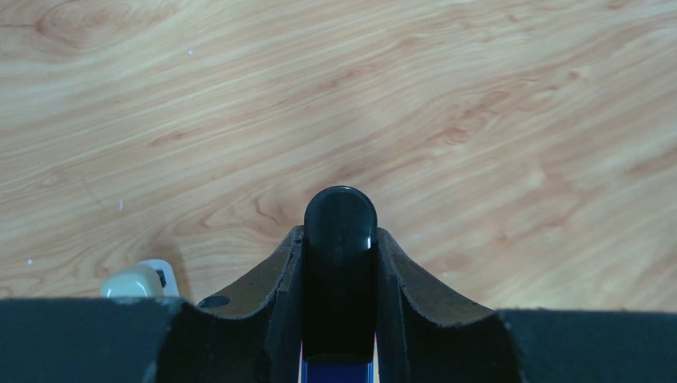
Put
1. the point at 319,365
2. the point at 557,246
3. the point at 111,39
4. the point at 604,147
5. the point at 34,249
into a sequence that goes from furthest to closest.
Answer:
the point at 604,147, the point at 557,246, the point at 111,39, the point at 34,249, the point at 319,365

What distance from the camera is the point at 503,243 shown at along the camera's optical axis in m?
0.301

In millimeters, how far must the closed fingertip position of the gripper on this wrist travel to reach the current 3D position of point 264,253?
128

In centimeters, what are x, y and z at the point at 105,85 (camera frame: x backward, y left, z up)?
(-25.0, 17.5, 8.0)

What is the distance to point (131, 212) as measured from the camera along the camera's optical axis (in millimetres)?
244

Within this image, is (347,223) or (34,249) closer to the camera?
(347,223)

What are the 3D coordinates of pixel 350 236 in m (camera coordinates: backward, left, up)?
(-0.122, -0.002, -0.015)

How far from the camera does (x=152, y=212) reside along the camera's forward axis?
247 mm

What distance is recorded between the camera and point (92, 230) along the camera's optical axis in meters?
0.237

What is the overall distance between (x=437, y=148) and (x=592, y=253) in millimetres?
180

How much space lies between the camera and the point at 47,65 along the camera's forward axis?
243 millimetres

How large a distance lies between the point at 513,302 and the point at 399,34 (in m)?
0.255

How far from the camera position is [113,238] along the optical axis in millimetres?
240

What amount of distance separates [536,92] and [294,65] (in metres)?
0.228

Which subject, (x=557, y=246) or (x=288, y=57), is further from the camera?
(x=557, y=246)

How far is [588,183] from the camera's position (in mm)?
327

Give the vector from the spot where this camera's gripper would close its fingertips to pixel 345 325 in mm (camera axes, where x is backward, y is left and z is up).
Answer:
(30, -2, -28)

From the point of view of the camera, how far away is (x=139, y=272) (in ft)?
0.650

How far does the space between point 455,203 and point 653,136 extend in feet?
0.779

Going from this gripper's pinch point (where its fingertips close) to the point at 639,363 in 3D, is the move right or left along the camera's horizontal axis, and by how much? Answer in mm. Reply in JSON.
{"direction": "right", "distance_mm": 28}

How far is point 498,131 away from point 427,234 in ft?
0.389

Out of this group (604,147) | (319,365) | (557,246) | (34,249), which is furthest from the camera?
(604,147)

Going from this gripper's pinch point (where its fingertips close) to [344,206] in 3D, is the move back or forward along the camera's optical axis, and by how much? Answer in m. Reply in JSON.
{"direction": "back", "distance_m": 0.025}

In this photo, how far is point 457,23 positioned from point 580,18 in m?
0.141

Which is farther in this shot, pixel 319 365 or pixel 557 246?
pixel 557 246

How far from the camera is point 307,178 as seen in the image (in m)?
0.273

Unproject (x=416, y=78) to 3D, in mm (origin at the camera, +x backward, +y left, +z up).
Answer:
(-302, -63, 102)
